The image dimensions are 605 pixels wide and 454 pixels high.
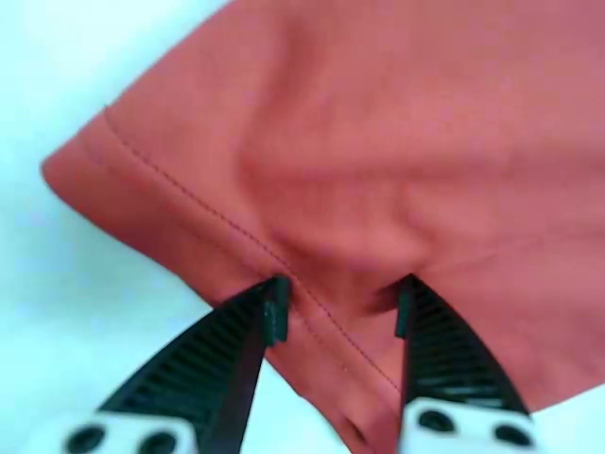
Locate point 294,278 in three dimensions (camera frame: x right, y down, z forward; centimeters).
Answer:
(-0.3, 1.7, 14.0)

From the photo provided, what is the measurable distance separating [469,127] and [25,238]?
0.135 meters

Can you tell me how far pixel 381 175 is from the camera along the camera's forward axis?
124 millimetres

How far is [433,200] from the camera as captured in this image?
129 mm

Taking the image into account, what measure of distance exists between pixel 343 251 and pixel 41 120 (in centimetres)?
9.4

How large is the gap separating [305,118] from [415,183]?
0.038 metres

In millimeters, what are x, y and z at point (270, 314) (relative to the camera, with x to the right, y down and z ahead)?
(-9, 25, 121)

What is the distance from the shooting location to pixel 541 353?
0.156 m

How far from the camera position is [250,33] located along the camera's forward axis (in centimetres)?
10.7

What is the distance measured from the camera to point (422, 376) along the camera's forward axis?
8.8 centimetres

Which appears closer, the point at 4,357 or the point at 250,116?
the point at 250,116

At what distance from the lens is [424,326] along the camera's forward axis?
105 millimetres

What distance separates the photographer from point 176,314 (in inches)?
5.76

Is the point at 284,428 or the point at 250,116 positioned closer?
the point at 250,116

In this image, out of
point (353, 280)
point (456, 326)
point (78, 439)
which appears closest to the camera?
point (78, 439)

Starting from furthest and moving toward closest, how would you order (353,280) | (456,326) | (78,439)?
(353,280) > (456,326) > (78,439)

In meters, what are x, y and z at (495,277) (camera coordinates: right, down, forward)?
(0.066, 0.017, 0.146)

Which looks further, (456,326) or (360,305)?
(360,305)

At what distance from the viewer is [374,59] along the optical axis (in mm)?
113

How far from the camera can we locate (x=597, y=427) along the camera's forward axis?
165 millimetres

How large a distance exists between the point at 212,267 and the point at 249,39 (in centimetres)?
6.7

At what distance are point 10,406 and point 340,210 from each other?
13.7 centimetres

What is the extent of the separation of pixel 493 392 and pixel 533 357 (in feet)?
0.292
